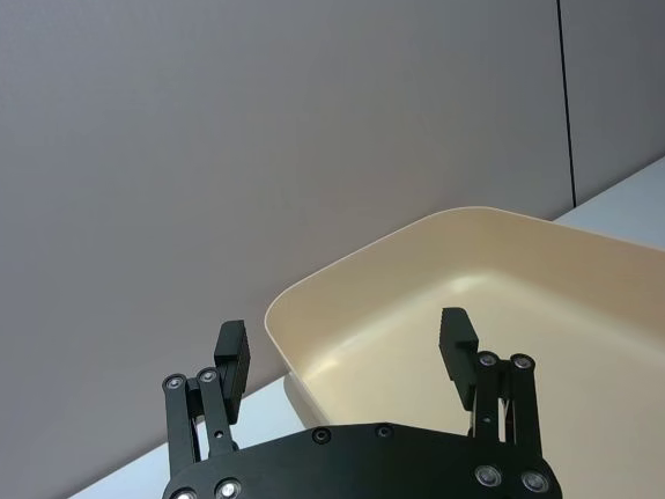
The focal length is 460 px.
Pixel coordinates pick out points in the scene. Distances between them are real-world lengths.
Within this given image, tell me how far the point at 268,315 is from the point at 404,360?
0.390 feet

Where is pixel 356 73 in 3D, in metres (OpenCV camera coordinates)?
(0.020, -0.146, 0.376)

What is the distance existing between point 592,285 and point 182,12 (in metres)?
0.365

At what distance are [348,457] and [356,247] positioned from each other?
1.030ft

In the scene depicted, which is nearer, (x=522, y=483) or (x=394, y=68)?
(x=522, y=483)

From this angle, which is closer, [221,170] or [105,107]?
[105,107]

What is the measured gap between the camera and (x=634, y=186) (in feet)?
1.912

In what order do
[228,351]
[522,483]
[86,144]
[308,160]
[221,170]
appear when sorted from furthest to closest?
[308,160] > [221,170] > [86,144] > [228,351] > [522,483]

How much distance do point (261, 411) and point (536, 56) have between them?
44.4cm

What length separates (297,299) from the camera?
38.6 centimetres

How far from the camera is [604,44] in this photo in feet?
1.726

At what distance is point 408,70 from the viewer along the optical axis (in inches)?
15.80

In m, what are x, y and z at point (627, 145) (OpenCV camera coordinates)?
(0.386, -0.136, 0.601)

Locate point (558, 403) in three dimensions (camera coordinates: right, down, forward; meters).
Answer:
(0.155, 0.106, 0.316)

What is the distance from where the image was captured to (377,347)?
400mm

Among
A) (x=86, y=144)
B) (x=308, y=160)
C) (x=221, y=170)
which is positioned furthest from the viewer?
(x=308, y=160)

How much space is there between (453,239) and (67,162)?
0.342m

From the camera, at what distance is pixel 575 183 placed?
0.566 meters

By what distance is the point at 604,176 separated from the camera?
59.2cm

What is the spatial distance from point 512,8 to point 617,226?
0.259 meters

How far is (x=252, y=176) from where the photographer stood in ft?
1.165

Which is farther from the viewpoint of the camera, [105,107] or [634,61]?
[634,61]

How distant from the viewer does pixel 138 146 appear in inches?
12.06
